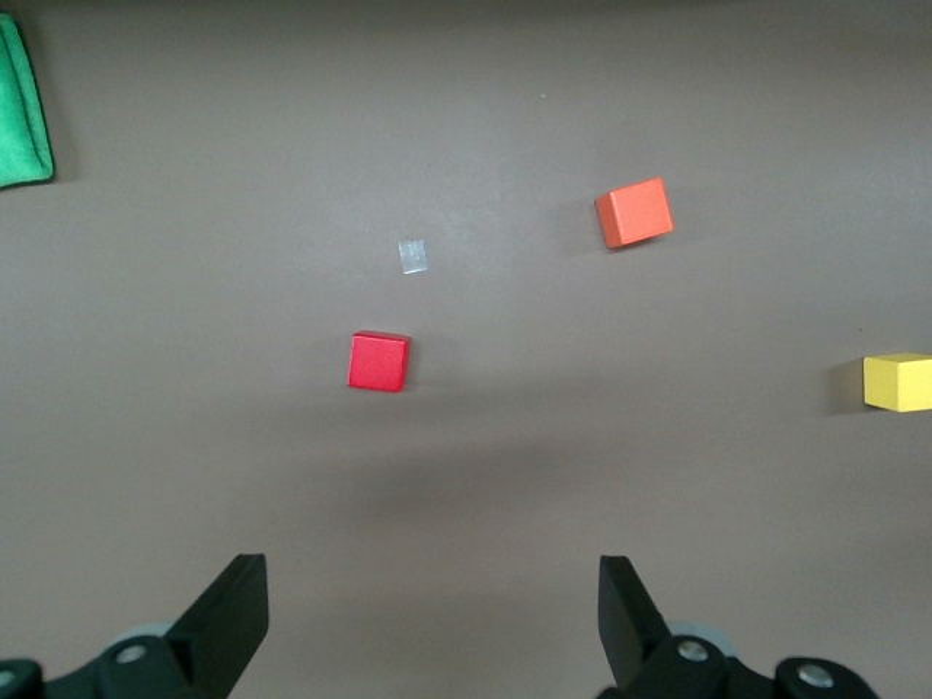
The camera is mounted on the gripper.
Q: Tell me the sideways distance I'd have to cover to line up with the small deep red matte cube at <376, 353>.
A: left: 75 mm
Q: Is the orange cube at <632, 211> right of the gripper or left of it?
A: right
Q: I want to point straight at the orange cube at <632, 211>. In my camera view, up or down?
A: up
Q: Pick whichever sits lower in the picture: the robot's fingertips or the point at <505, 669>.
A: the point at <505, 669>
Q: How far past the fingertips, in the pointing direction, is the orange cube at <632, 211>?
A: 358 mm
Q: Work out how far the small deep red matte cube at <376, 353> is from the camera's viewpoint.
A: 507 mm
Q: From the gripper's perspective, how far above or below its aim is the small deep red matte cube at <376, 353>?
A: up: 34 mm
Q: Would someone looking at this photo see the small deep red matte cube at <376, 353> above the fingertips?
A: yes
